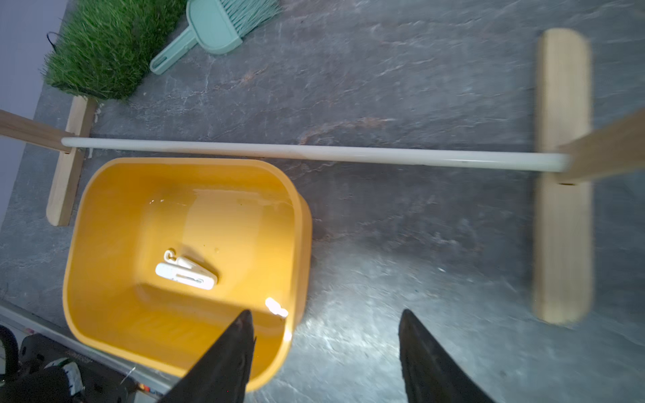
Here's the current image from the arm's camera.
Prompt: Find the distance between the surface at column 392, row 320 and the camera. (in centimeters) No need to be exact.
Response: Its depth is about 20 centimeters.

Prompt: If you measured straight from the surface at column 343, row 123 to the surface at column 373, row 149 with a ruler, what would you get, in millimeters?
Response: Looks like 50 millimeters.

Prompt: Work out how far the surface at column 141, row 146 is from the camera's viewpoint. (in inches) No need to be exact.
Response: Looks like 11 inches.

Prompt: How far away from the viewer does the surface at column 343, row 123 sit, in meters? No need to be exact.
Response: That's 0.24 meters.

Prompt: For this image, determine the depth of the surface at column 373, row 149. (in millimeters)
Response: Roughly 209 millimeters from the viewpoint.

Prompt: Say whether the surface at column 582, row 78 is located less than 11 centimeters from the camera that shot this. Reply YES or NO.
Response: NO.

